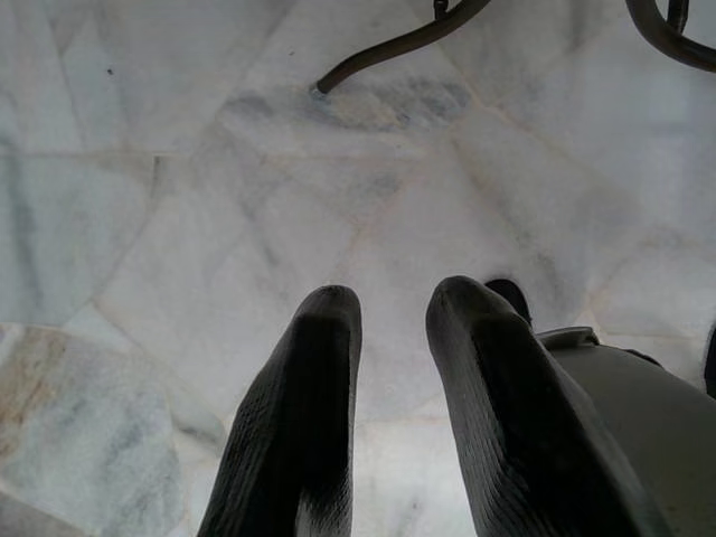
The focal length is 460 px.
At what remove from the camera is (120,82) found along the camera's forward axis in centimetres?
83.4

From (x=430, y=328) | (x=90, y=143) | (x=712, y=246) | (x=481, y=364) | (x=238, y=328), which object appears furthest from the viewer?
(x=90, y=143)

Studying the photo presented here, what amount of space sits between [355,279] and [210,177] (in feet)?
0.999

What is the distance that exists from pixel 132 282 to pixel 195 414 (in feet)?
0.840

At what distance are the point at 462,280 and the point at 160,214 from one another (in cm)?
79.2

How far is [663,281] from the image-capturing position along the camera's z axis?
1.994ft

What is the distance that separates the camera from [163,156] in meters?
0.797

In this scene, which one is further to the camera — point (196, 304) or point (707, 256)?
point (196, 304)

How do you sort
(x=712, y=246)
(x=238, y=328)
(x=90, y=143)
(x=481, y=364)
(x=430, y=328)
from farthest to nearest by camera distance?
(x=90, y=143), (x=238, y=328), (x=712, y=246), (x=430, y=328), (x=481, y=364)

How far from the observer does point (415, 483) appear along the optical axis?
26.49 inches

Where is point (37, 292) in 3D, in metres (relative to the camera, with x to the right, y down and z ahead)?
(-0.601, 0.051, 0.853)

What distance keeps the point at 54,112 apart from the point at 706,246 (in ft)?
3.621

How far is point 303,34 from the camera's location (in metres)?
0.731

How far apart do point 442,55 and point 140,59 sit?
548 millimetres

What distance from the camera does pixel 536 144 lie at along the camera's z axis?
25.41 inches

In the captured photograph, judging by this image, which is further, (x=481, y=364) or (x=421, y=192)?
(x=421, y=192)

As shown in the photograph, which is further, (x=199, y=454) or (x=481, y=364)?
(x=199, y=454)

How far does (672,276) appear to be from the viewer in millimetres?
606

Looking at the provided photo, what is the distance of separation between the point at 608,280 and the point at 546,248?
3.62 inches

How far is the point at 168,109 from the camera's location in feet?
2.633

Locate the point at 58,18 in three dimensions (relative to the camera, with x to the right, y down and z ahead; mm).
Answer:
(-567, -469, 866)

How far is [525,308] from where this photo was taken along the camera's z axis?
0.644m

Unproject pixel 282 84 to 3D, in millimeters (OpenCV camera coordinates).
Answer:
(-122, -294, 739)
